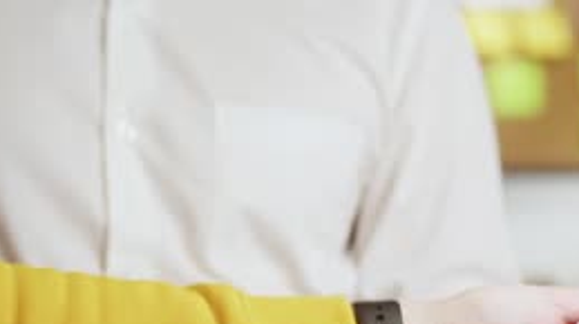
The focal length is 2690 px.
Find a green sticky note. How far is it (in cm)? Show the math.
Location: (517, 88)
Opposite edges: (492, 63), (539, 115)
Apparent span = √((539 − 492)² + (115 − 63)²) = 70 px
Real span ≈ 9.2 cm
Distance = focal length × real span / apparent span = 2690 × 9.2 / 70 = 353.5 cm
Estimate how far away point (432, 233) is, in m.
1.799
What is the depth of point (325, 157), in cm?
177.9
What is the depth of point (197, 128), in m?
1.757
